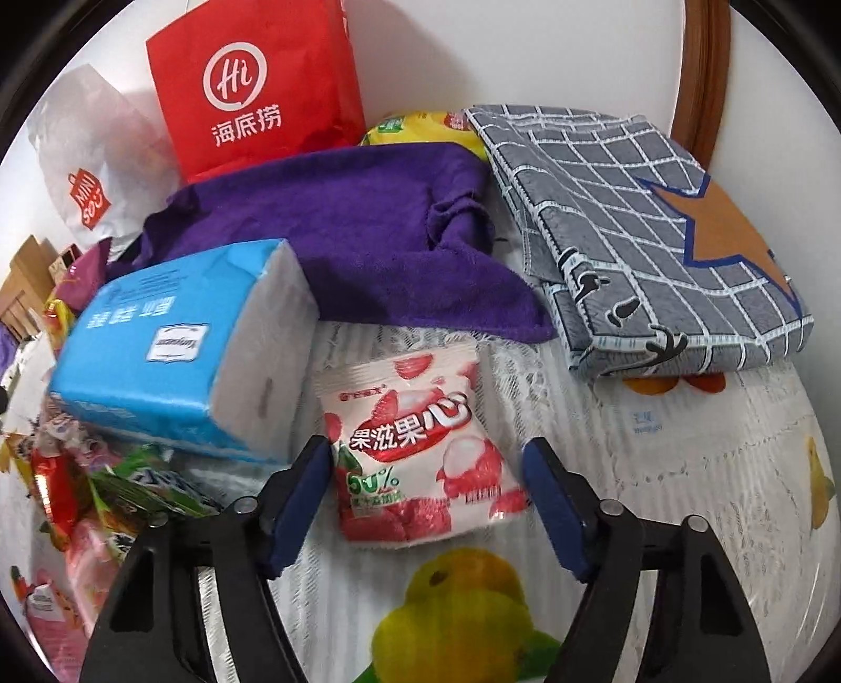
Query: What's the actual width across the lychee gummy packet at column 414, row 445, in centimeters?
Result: Around 5.4 centimeters
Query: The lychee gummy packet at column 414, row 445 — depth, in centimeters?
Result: Around 10.5 centimeters
